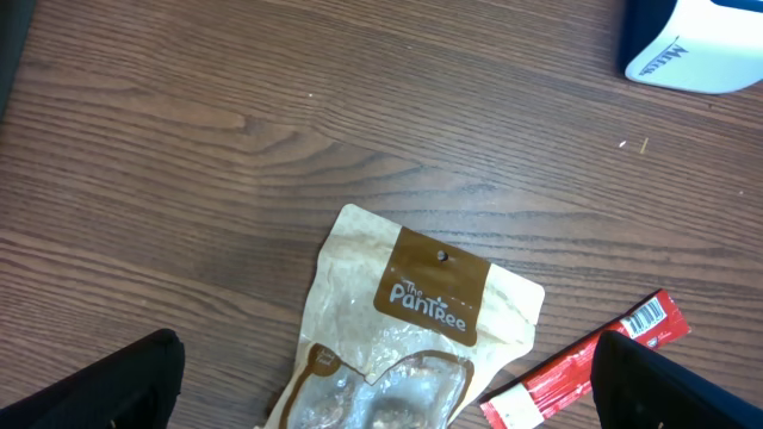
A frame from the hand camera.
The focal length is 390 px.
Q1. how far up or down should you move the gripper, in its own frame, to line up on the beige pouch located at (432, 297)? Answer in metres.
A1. You'd move 0.088 metres down.

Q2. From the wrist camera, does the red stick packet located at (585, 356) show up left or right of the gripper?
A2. Right, that's it.

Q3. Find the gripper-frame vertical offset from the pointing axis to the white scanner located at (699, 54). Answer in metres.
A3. Go 0.057 metres up.

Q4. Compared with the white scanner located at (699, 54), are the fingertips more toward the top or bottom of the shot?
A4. The fingertips are closer to the bottom edge than the white scanner located at (699, 54).

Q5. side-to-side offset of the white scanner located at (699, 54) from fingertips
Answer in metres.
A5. Something like 0.208 metres right.

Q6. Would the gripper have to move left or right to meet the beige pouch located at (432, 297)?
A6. Should be right.

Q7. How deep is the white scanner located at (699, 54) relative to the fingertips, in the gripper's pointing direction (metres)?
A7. About 0.203 metres along the axis.

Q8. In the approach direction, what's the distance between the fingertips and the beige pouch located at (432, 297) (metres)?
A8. Approx. 0.135 metres.

